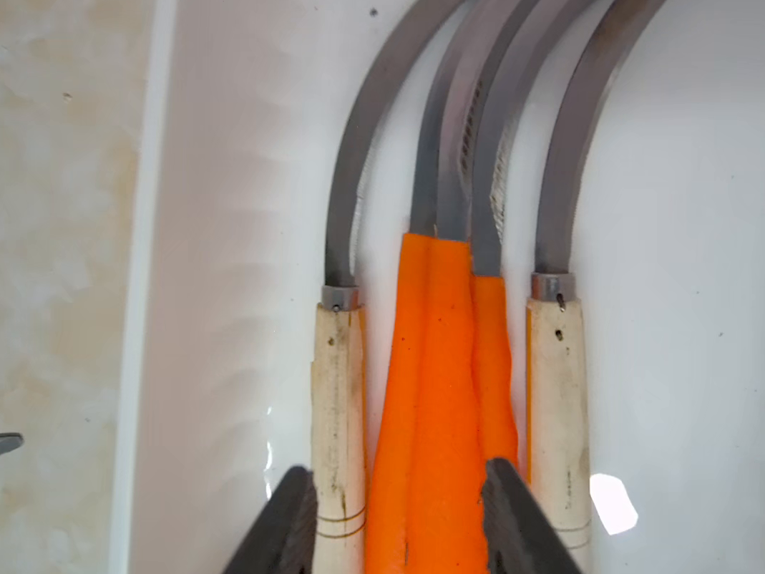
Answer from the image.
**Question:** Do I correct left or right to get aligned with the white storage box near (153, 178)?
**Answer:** Left.

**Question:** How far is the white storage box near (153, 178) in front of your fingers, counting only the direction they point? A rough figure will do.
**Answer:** About 3in.

